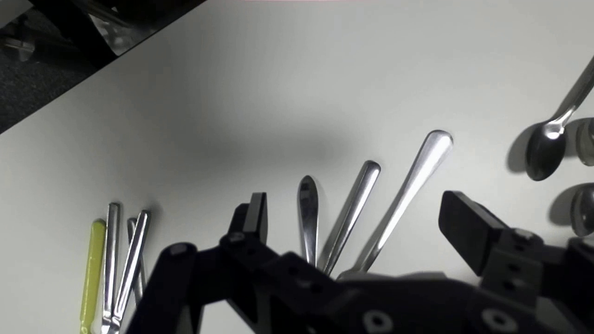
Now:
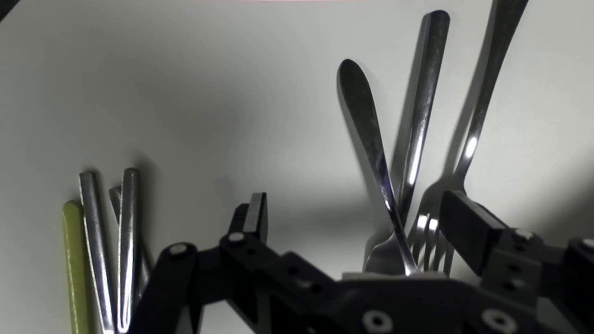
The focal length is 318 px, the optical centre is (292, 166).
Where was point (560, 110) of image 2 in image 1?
[438, 245]
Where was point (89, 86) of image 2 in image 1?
[128, 148]
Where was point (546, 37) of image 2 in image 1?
[440, 196]
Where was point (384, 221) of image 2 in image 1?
hidden
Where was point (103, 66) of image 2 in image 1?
[141, 136]
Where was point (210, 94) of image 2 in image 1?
[211, 175]
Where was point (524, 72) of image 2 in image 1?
[421, 215]
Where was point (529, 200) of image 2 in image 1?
hidden
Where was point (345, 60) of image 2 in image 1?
[306, 176]
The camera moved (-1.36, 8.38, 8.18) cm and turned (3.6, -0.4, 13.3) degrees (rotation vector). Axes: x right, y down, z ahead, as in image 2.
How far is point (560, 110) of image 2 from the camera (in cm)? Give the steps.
In image 1: (438, 245)
Lens distortion: small
With the camera's turn undone = (438, 245) rotated by (-3.6, 0.4, -13.3) degrees = (460, 230)
Shift in y = 230 - 110 = 120 px
Pixels from centre = 230 - 166 = 64 px
Depth = (focal length * move down - pixels from centre * move ahead) / shift = (318 * 8.38 - 64 * 8.18) / 120 = (2664.84 - 523.52) / 120 = 2141.32 / 120 = 17.8 cm
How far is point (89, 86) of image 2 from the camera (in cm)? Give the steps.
In image 1: (128, 148)
Lens distortion: small
With the camera's turn undone = (128, 148) rotated by (-3.6, 0.4, -13.3) degrees = (133, 206)
Shift in y = 206 - 86 = 120 px
Pixels from centre = 206 - 166 = 40 px
Depth = (focal length * move down - pixels from centre * move ahead) / shift = (318 * 8.38 - 40 * 8.18) / 120 = (2664.84 - 327.2) / 120 = 2337.64 / 120 = 19.5 cm
